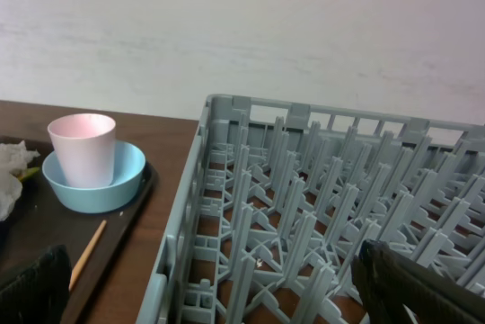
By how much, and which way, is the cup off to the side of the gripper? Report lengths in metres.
0.129 metres to the left
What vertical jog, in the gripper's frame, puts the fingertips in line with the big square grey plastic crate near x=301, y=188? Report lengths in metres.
0.073 metres down
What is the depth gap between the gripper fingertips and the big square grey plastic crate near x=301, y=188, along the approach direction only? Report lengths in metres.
about 0.179 metres
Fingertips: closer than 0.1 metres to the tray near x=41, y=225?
nope
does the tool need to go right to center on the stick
nope
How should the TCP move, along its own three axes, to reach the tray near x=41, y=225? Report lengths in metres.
0.183 metres to the left, 0.125 metres down and 0.186 metres forward
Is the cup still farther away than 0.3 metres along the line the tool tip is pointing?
nope
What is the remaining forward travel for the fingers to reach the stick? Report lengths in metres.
about 0.140 metres
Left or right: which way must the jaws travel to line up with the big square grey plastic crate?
right
